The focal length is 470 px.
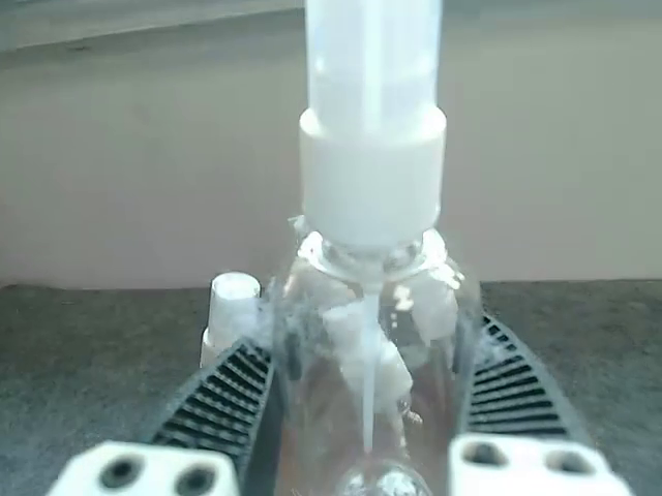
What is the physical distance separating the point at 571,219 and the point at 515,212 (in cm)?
4.3

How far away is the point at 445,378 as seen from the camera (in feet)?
0.288

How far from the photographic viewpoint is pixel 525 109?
34.2 centimetres

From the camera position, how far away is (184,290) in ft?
1.523

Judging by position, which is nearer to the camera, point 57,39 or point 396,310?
point 396,310

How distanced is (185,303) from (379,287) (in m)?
0.395

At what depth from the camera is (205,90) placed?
376mm

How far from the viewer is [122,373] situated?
36.0cm

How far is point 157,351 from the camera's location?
0.379 m

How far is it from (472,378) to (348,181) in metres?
0.048

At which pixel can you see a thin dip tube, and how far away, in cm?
(369, 397), 8.4 cm

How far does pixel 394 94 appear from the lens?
62 millimetres

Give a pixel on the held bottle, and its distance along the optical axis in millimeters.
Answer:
(367, 352), 79 millimeters

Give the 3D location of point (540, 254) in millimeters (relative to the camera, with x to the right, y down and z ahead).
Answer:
(175, 6, 390)

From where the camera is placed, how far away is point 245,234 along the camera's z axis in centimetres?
43.1

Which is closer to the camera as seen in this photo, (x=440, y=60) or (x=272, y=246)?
(x=440, y=60)

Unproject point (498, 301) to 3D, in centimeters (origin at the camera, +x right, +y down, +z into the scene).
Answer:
(13.6, 4.4, 38.0)

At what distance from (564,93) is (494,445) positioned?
0.328 metres

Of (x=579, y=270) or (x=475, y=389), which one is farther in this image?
(x=579, y=270)
